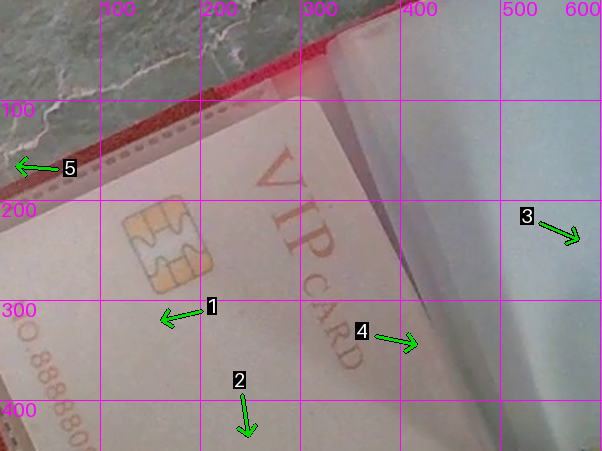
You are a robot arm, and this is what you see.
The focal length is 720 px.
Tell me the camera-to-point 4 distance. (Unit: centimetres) 10.5
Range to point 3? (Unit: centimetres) 10.3
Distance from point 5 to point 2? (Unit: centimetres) 5.2
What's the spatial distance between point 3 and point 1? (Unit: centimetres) 5.8
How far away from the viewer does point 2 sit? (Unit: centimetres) 9.9
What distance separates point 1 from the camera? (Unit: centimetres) 10.0
